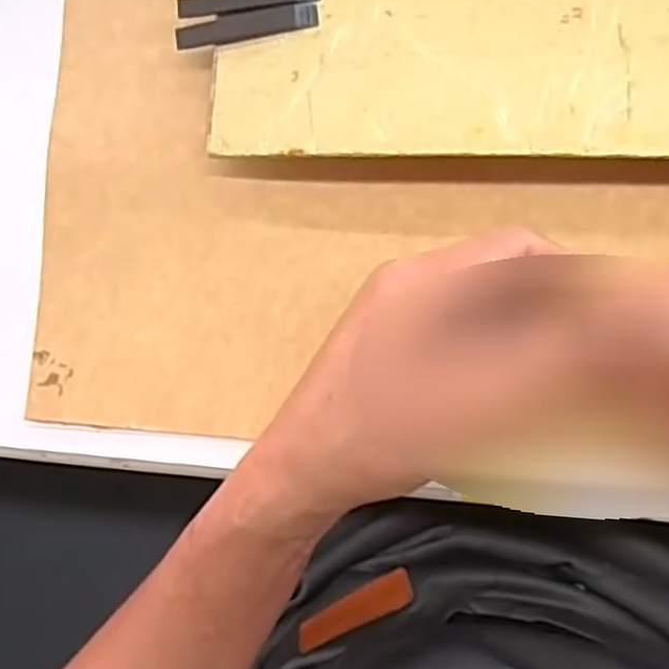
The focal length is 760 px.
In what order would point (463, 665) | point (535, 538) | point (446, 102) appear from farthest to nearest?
point (535, 538)
point (463, 665)
point (446, 102)

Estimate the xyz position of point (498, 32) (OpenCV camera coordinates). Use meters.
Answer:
(0.063, -0.116, 0.286)

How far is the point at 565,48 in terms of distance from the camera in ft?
0.92

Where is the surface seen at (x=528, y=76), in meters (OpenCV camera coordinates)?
(0.074, -0.098, 0.283)

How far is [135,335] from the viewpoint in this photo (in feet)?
1.10

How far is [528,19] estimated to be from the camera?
11.19 inches

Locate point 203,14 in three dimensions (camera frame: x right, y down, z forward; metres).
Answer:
(-0.054, -0.133, 0.309)

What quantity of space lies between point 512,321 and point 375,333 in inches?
1.80

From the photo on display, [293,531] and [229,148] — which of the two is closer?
[293,531]

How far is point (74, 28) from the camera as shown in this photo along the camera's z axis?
336mm

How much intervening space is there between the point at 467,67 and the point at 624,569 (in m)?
0.28

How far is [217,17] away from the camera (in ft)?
1.01

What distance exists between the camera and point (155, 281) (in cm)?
33.4

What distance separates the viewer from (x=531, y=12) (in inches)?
11.19

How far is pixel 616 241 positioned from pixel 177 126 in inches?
7.50

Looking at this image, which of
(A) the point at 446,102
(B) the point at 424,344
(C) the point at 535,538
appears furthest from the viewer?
(C) the point at 535,538

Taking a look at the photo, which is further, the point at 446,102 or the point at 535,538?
the point at 535,538

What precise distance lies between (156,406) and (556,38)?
22.2cm

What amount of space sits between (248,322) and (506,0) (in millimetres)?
167

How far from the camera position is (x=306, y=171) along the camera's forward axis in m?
0.32

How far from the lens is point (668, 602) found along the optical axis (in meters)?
0.41

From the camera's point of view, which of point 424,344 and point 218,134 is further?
point 218,134

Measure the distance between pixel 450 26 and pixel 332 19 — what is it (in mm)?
47
